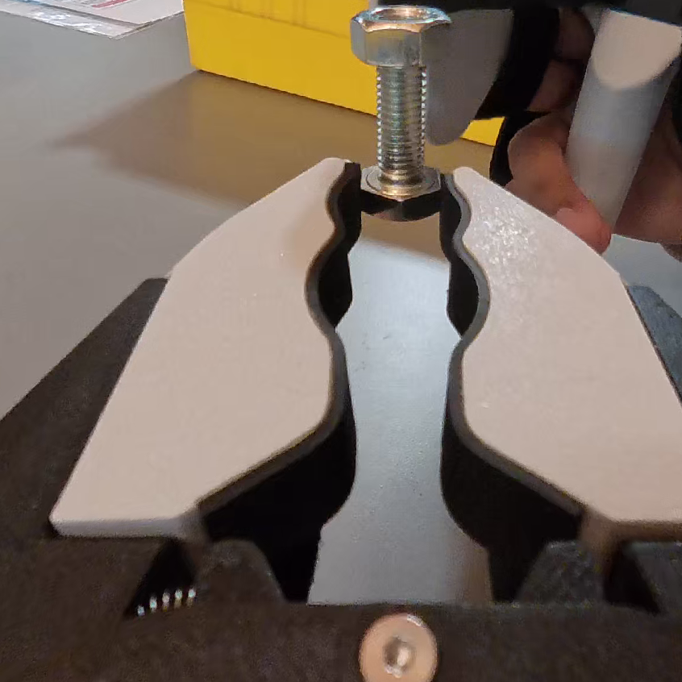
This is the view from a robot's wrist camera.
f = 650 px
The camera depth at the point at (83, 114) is 393 millimeters.
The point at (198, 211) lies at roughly 324 millimeters from the camera.
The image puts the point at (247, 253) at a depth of 101 millimeters.
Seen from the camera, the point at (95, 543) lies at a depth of 70 millimeters.
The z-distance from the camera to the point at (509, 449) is 72 millimeters.
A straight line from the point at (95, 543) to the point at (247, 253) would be 46 millimeters long.
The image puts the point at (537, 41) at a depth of 176 millimeters.
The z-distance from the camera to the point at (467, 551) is 202 millimeters.
